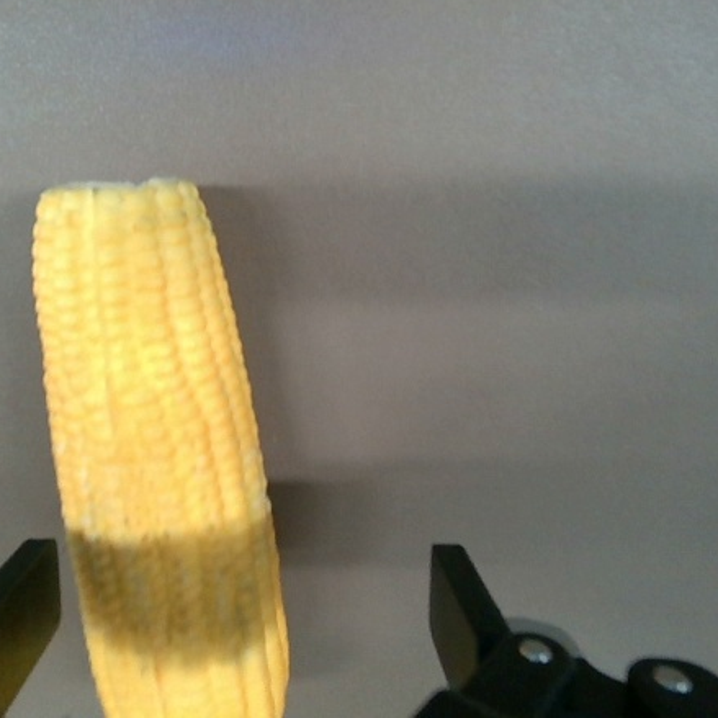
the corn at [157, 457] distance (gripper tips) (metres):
0.05
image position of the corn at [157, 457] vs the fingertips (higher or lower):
higher
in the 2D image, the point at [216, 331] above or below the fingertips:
above
